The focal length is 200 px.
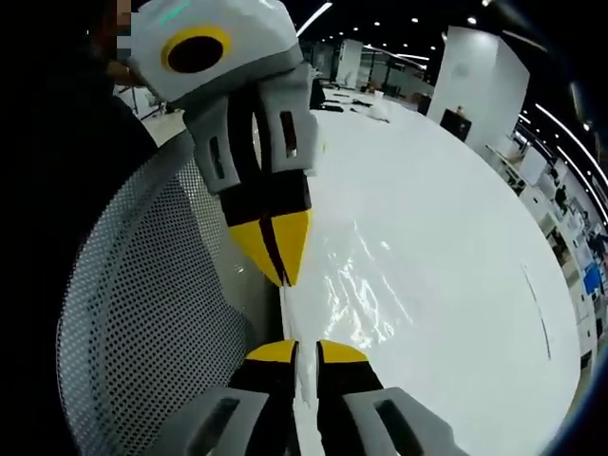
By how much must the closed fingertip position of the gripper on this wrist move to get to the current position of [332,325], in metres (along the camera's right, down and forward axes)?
(0.019, 0.033, 0.076)

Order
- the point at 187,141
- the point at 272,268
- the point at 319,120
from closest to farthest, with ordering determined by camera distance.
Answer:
the point at 272,268, the point at 187,141, the point at 319,120

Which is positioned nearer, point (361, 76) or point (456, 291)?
point (456, 291)

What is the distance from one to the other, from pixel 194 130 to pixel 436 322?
31.9cm

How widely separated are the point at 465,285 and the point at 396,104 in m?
1.673

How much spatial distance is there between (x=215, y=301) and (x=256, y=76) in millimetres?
190

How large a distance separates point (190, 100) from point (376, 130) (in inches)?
28.11

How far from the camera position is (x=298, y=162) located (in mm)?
105

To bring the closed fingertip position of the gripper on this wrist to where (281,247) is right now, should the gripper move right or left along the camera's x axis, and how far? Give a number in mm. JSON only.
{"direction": "left", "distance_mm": 26}

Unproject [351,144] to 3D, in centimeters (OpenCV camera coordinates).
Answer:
(13.0, -27.2, 49.4)

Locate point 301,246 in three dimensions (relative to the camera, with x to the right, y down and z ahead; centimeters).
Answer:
(-0.2, 0.2, 12.7)

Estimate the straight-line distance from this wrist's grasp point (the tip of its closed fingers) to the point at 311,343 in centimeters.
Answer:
7.7

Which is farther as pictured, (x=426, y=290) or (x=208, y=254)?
(x=426, y=290)

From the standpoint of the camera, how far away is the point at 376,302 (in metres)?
0.223

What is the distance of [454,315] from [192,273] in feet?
1.085

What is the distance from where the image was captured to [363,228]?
0.297 metres

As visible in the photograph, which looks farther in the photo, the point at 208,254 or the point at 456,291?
the point at 456,291

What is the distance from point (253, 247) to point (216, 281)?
0.307ft

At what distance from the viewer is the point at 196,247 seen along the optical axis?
185 mm

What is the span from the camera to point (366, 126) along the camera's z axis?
24.87 inches

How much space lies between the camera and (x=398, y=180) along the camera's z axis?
15.78 inches

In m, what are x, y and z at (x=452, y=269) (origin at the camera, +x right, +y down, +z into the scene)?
(0.243, 0.042, 0.262)

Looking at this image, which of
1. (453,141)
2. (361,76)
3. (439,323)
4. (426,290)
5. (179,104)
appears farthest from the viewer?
(361,76)

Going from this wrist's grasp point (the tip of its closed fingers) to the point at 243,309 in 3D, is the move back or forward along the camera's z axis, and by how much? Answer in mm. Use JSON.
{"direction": "forward", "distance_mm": 79}

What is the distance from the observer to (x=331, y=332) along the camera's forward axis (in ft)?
0.653

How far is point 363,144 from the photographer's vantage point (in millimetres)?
507

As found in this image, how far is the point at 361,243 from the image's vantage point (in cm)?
27.7
